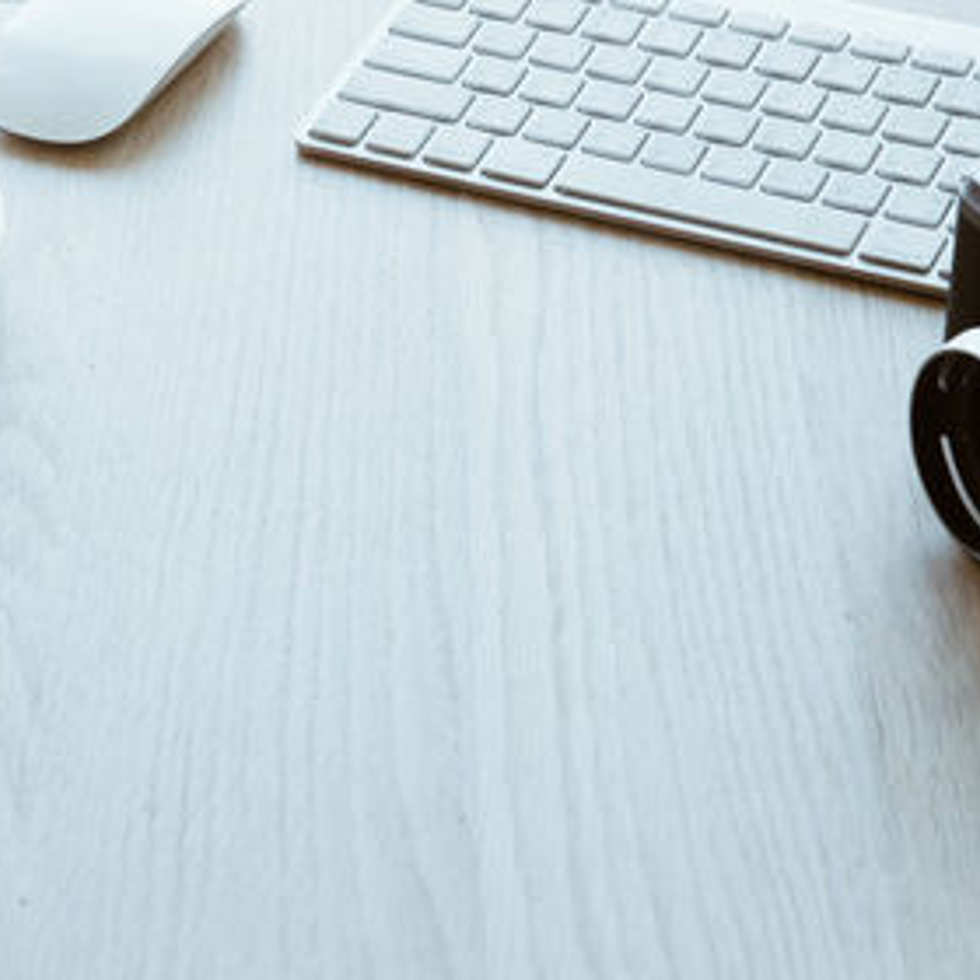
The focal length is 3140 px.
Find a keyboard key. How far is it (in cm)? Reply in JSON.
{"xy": [712, 204], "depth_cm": 88.2}
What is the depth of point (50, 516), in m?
0.80
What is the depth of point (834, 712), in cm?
75.0
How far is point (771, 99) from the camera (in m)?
0.92
